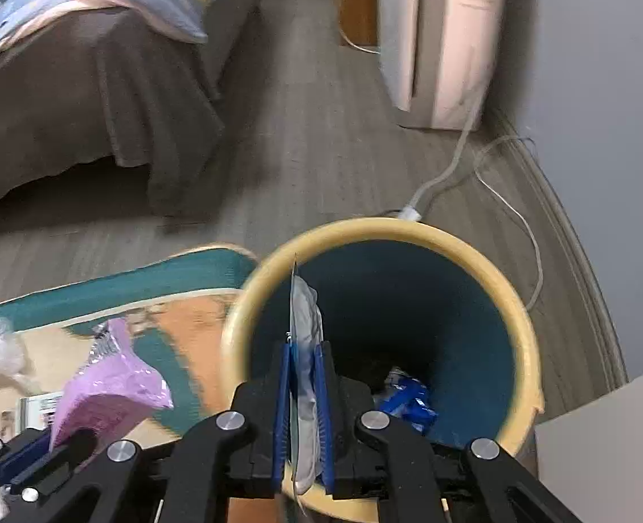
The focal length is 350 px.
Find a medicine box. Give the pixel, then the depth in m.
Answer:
(37,403), 0.241 m

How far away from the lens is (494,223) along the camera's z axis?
2.187ft

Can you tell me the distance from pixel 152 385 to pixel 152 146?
2.016ft

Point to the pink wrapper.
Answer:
(107, 392)

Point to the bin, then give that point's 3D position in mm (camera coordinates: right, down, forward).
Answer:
(528, 346), at (175, 70, 251)

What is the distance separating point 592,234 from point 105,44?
0.923 meters

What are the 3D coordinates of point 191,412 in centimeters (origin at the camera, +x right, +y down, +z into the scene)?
(-10.5, 12.4, 25.4)

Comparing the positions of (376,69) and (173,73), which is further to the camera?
(376,69)

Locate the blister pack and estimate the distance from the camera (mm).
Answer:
[305, 329], 118 mm

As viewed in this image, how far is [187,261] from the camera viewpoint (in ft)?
1.133

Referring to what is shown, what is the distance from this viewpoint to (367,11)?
1.113 m

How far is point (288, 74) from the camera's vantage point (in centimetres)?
109.0

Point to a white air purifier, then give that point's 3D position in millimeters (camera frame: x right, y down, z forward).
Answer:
(443, 22), at (281, -534, 616)

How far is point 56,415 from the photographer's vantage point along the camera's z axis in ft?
0.376

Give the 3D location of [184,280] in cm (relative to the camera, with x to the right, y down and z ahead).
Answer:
(-13.5, 1.9, 32.8)

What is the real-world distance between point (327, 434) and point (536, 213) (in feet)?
2.508

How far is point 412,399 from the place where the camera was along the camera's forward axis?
41.4 centimetres

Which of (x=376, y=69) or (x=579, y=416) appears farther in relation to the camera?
(x=376, y=69)

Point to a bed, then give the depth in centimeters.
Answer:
(78, 85), 49.2 centimeters

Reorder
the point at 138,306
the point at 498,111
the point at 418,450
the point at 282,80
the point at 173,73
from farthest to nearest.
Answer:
the point at 282,80, the point at 498,111, the point at 173,73, the point at 138,306, the point at 418,450

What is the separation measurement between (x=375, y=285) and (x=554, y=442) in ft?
1.164

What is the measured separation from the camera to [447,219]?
67.7 cm

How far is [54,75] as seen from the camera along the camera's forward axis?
1.544ft
